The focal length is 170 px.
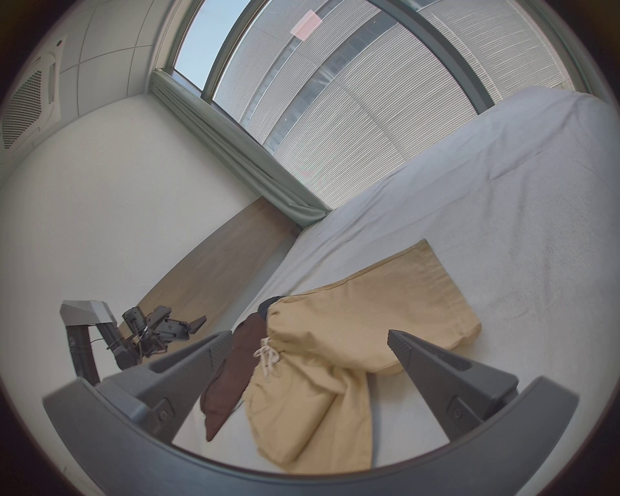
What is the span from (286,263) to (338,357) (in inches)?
32.81

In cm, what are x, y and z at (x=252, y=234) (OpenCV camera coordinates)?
(-41.3, -10.1, 120.2)

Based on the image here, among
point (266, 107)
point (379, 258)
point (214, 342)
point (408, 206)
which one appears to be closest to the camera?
point (214, 342)

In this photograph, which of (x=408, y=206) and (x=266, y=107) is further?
(x=266, y=107)

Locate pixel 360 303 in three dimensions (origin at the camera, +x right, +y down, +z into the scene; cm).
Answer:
(10.6, 11.2, 32.5)

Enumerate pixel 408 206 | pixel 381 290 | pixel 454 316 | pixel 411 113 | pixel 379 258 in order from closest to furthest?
pixel 454 316, pixel 381 290, pixel 379 258, pixel 408 206, pixel 411 113

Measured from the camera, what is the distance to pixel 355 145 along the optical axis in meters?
1.000

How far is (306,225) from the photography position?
4.559ft

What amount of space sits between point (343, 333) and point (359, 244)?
311 mm

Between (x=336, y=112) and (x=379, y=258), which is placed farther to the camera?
(x=336, y=112)

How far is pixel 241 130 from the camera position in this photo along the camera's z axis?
1103 mm

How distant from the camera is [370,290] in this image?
1.084ft

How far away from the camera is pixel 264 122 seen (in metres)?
1.125

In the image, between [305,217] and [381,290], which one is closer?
[381,290]

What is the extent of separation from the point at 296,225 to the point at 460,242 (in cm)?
131.3

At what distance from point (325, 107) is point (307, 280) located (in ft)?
3.624

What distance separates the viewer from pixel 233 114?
116.5cm

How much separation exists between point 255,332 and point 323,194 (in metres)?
1.109

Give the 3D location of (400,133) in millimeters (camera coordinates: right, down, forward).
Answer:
(581, -723, 841)

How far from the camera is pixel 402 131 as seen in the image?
82.9 centimetres

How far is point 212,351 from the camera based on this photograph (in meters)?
0.068

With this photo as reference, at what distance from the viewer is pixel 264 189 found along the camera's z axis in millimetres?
1266

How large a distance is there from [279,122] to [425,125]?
1.018 metres
